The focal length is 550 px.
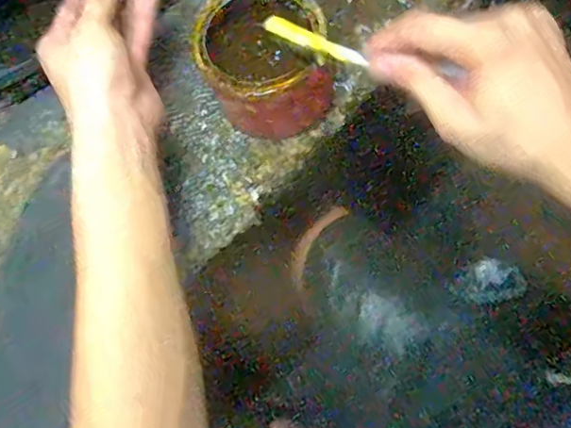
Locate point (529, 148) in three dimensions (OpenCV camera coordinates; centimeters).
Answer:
(13.4, -3.6, 29.0)

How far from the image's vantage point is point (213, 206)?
482 mm

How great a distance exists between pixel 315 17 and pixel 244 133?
0.411ft

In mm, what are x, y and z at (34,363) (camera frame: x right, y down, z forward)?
(-204, 120, 505)

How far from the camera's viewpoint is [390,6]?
1.685 ft

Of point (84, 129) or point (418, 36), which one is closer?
point (418, 36)

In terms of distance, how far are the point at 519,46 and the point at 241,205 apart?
10.95 inches

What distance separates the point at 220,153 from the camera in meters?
0.495

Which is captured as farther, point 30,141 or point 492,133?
point 30,141

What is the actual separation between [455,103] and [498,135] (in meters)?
0.030

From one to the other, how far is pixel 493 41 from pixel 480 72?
0.018 meters

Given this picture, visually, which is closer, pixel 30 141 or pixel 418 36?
pixel 418 36

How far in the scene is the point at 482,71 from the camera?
28.0 cm

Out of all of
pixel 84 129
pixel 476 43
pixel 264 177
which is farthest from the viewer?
pixel 264 177

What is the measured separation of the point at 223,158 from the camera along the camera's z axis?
49.4 centimetres

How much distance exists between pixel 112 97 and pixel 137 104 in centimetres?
2.1

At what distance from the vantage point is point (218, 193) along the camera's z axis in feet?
1.592

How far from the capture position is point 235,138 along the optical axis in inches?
19.55

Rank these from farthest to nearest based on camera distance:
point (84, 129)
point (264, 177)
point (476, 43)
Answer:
1. point (264, 177)
2. point (84, 129)
3. point (476, 43)

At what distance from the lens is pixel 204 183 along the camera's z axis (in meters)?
0.487

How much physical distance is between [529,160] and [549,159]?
1.0 centimetres

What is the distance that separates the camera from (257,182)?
0.488m

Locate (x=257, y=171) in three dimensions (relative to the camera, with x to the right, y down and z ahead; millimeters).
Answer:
(-23, -39, 488)
